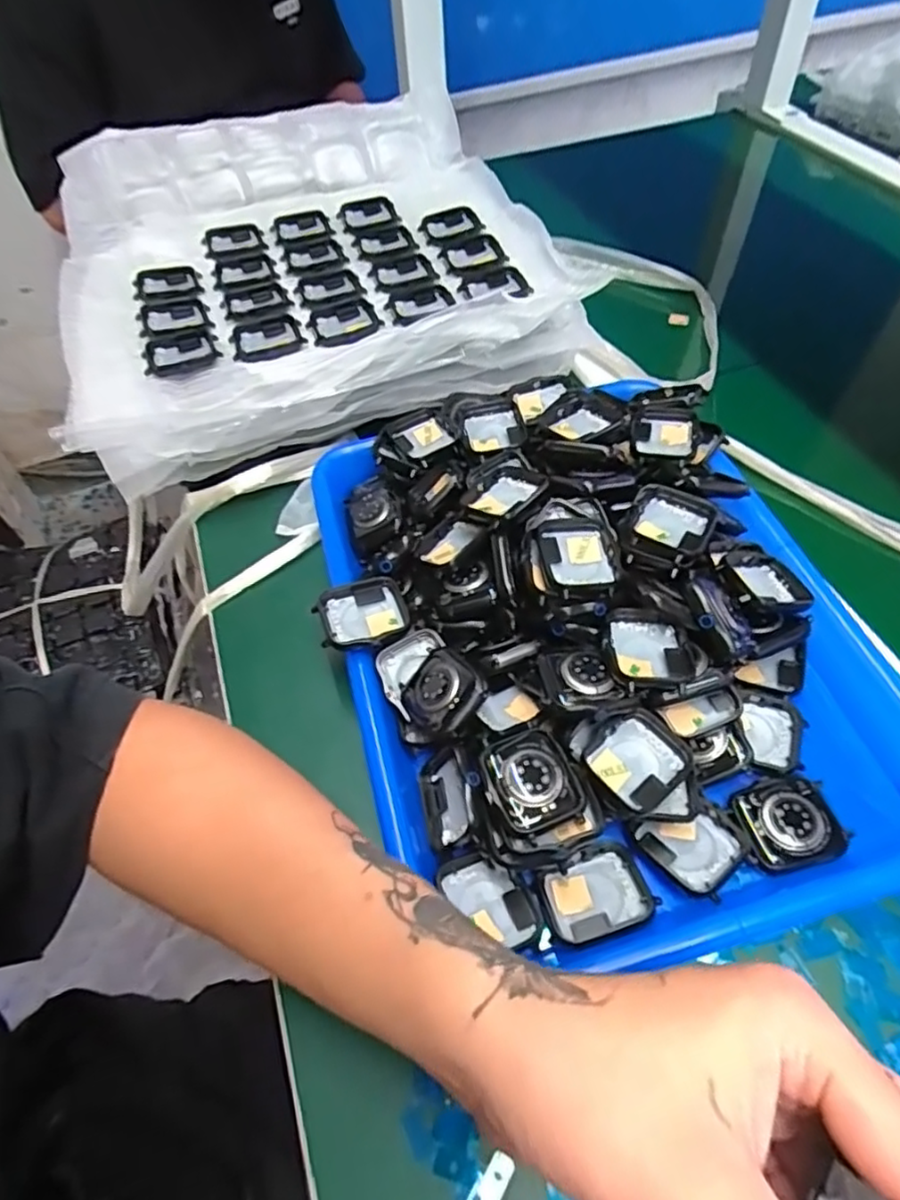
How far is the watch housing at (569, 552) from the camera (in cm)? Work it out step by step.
Edge pixels: (530, 556), (614, 556)
Actual size: about 4.2 cm
Size in the image = 614 - 530 = 84 px
Focal length: about 650 px
Distance = focal length * actual size / size in the image = 650 * 4.2 / 84 = 32.5 cm
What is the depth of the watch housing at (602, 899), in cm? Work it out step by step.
Edge pixels: (547, 915), (641, 875)
Actual size: about 4.4 cm
Size in the image = sqrt((641 - 547)^2 + (915 - 875)^2) = 102 px
Distance = focal length * actual size / size in the image = 650 * 4.4 / 102 = 28.0 cm
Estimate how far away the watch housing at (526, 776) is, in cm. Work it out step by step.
Edge pixels: (506, 737), (548, 829)
Actual size: about 4.4 cm
Size in the image = sqrt((548 - 506)^2 + (829 - 737)^2) = 101 px
Distance = focal length * actual size / size in the image = 650 * 4.4 / 101 = 28.3 cm
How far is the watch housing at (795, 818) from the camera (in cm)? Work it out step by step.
Edge pixels: (767, 776), (811, 866)
Actual size: about 4.4 cm
Size in the image = sqrt((811 - 767)^2 + (866 - 776)^2) = 100 px
Distance = focal length * actual size / size in the image = 650 * 4.4 / 100 = 28.6 cm
